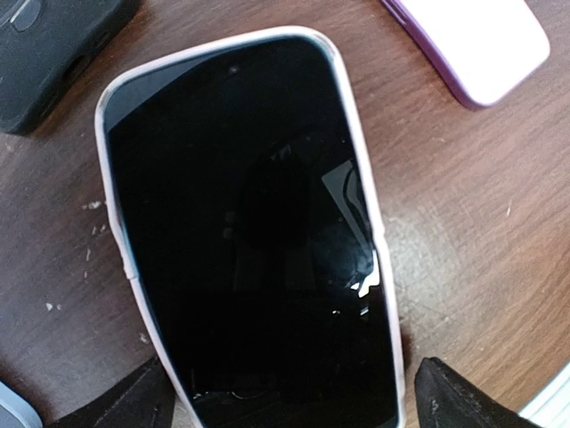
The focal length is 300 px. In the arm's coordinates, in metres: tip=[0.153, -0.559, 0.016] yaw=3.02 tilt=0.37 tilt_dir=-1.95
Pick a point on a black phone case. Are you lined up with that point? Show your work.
Black phone case: pixel (68, 22)
Going straight down, the gripper lands at: (296, 378)
Error right in the image ≈ -0.081 m
Error up in the image ≈ 0.124 m
Image right, in the arm's axes = (cos(yaw), sin(yaw)) = (cos(3.02), sin(3.02)) = (-0.993, 0.121)
Image up, in the arm's axes = (-sin(yaw), cos(yaw)) = (-0.121, -0.993)
Move = error right × image right + error up × image up = -0.081 × (-0.993, 0.121) + 0.124 × (-0.121, -0.993) = (0.065, -0.133) m
Goal = tip + move = (0.153, -0.559) + (0.065, -0.133) = (0.218, -0.692) m
Distance to move = √(0.065² + (-0.133)²) = 0.148 m
Lined up (within 0.02 m)? 0.148 ≥ 0.02, so no
